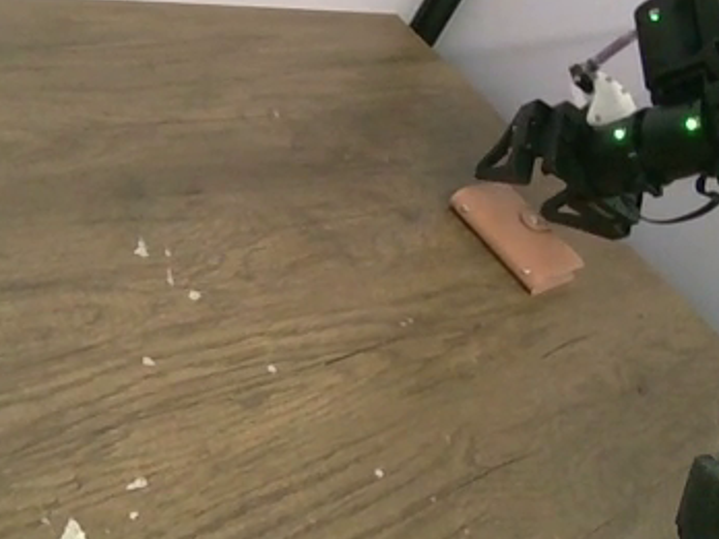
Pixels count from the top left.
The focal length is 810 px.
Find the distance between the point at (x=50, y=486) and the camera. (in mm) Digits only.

371

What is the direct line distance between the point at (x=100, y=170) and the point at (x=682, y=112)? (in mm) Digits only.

396

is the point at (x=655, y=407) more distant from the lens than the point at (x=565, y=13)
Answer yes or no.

No.

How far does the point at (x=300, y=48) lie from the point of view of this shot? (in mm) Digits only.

787

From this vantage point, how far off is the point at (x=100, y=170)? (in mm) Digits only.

533

